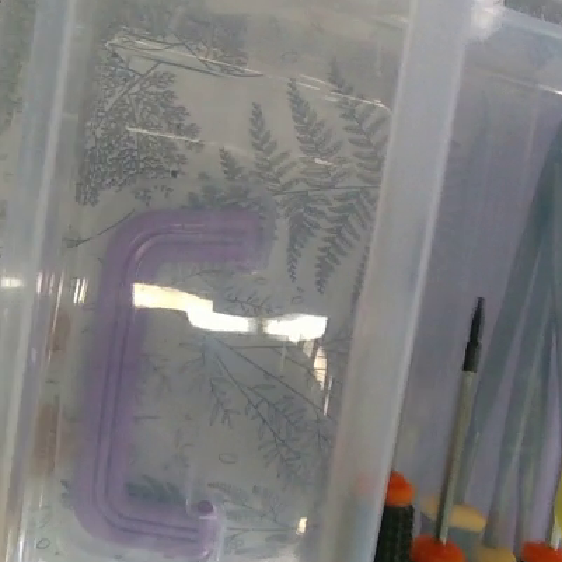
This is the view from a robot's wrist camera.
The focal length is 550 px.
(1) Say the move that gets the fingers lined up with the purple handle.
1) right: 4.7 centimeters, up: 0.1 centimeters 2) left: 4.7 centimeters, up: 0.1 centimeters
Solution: 2)
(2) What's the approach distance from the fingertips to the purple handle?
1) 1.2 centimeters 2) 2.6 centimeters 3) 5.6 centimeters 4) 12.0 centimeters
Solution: 4)
